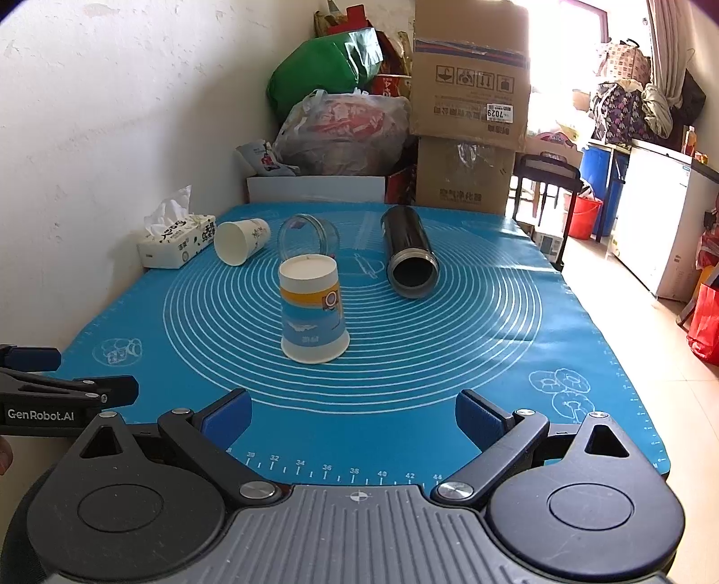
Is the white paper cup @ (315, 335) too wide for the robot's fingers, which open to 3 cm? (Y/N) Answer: Y
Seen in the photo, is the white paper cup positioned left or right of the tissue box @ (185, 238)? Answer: right
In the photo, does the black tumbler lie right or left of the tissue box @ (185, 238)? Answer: right
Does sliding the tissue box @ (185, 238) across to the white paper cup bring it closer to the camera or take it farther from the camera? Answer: closer
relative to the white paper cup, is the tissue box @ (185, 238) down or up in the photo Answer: up
